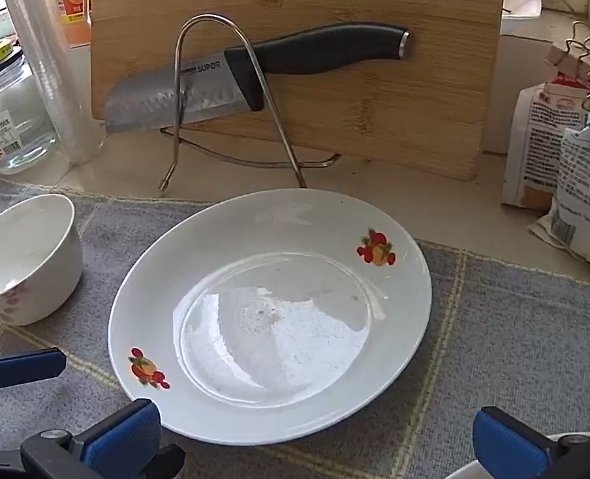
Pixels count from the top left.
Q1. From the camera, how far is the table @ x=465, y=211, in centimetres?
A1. approx. 33.3 centimetres

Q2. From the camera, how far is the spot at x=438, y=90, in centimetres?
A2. approx. 26.6 centimetres

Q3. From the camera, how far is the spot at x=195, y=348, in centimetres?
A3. approx. 27.3 centimetres

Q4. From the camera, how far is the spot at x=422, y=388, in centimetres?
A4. approx. 23.4 centimetres

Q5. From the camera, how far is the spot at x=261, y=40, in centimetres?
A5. approx. 31.3 centimetres

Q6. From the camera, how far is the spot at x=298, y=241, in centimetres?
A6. approx. 31.6 centimetres

